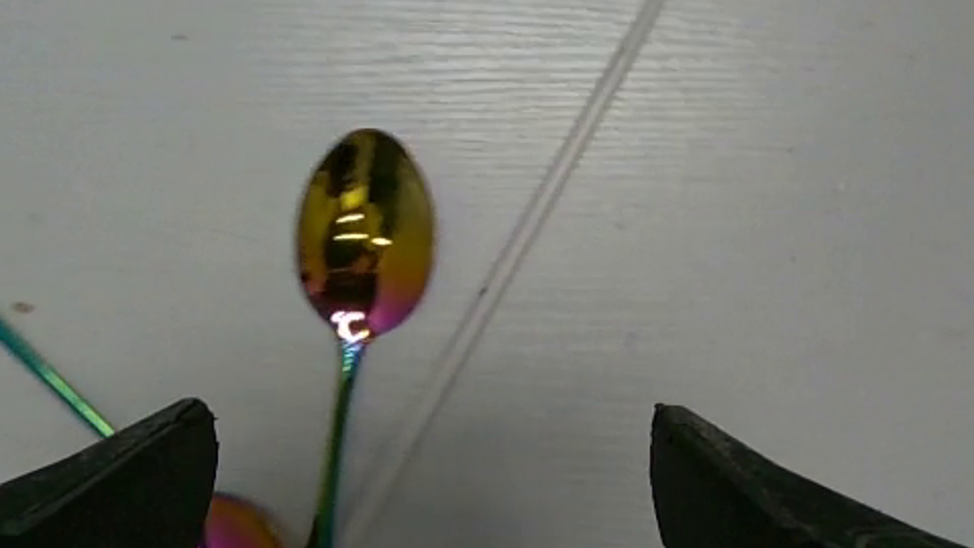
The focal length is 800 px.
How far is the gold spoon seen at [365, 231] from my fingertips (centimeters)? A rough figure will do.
9cm
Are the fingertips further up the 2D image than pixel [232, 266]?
no
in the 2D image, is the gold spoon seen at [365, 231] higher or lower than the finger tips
higher
